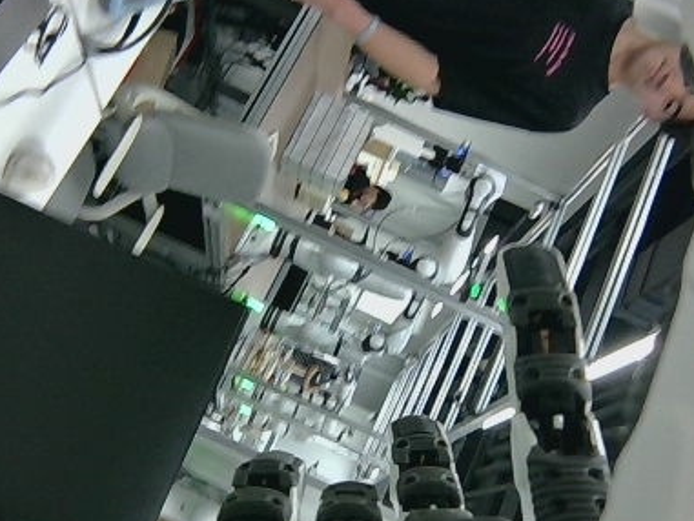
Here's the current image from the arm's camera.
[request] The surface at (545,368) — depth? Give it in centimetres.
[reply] Close to 19.2 centimetres.
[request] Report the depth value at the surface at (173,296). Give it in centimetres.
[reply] Its depth is about 61.1 centimetres.
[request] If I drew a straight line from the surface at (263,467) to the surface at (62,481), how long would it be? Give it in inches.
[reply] It comes to 17.3 inches.
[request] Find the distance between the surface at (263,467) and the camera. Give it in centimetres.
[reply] 21.5 centimetres from the camera.
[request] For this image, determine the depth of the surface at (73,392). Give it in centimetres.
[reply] It's about 59.8 centimetres away.
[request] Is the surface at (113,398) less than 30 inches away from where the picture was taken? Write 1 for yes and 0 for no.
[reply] 1
